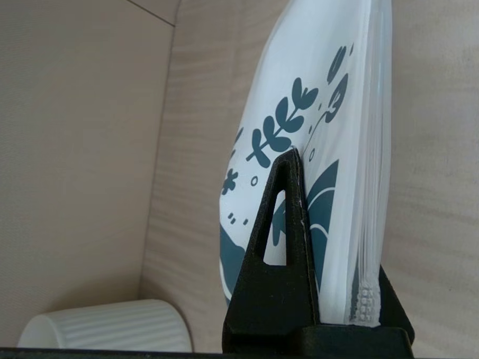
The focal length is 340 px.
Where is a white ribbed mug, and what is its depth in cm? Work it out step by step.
Position in the image: (141, 325)
Endpoints: (30, 321), (186, 326)
Span in the image = sqrt((186 - 30)**2 + (326 - 321)**2) = 156 px
Real span ~ 11.0 cm
Depth = focal length * real span / span in the image = 340 * 11.0 / 156 = 24.0 cm
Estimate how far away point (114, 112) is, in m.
0.32
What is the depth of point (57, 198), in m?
0.28
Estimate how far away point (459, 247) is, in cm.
17.2
